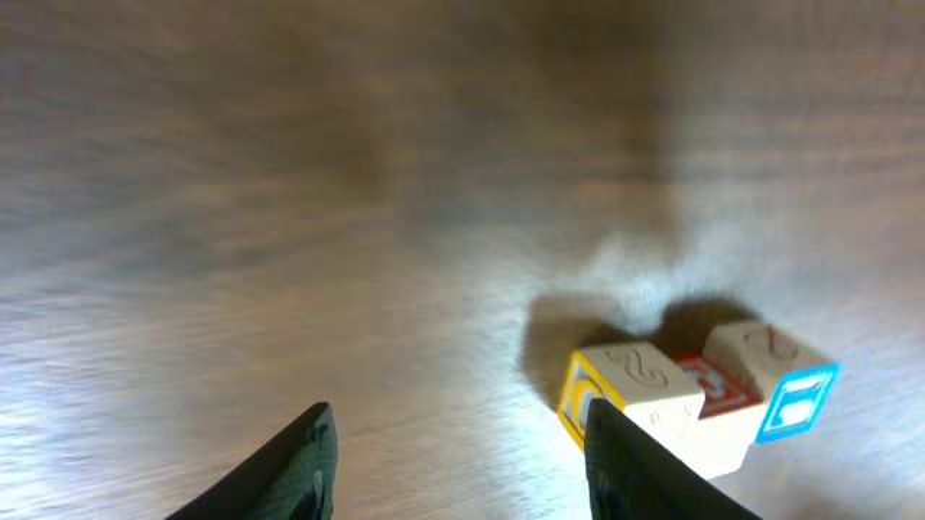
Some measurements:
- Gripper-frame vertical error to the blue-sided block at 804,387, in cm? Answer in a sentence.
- The up/down move of the end effector in its own frame that lines it up with the blue-sided block at 804,387 is 3.8 centimeters down.
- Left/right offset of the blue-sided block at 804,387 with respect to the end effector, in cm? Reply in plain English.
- Roughly 11.9 centimeters to the right for the blue-sided block at 804,387.
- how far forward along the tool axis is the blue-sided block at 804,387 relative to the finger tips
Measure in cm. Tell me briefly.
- Estimated 5.5 centimeters.
